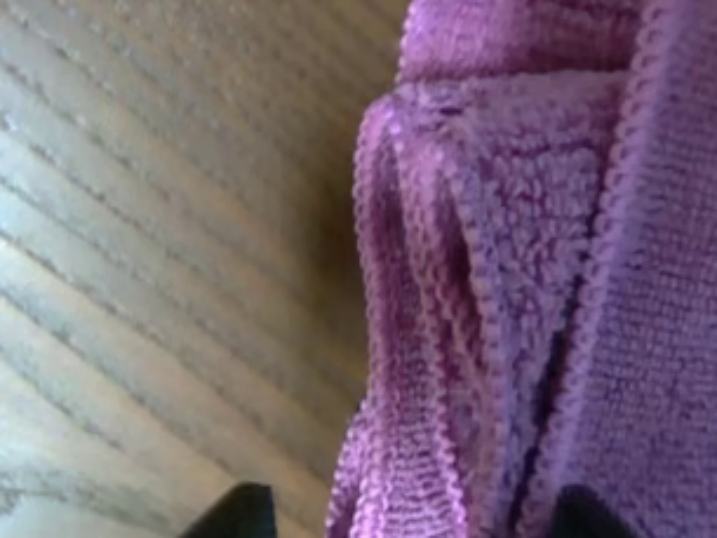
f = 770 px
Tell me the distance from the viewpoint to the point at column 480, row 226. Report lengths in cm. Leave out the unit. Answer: 8.9
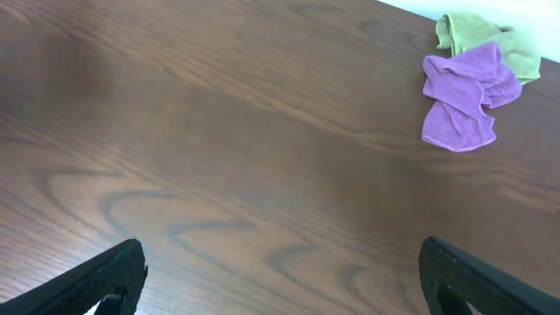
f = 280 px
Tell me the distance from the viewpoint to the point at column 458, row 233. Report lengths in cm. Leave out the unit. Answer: 41.1
